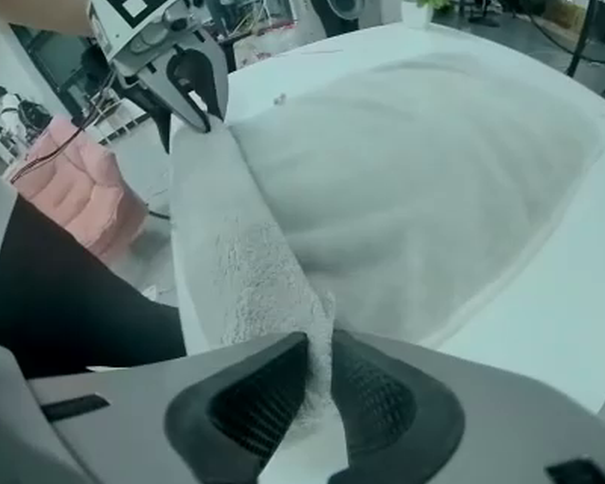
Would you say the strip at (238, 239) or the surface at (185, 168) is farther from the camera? surface at (185, 168)
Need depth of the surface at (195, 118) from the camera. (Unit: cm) 22.8
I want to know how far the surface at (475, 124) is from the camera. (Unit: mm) 192
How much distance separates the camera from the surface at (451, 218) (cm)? 15.0
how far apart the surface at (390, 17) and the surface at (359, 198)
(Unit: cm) 302.3
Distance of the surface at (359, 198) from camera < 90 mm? no
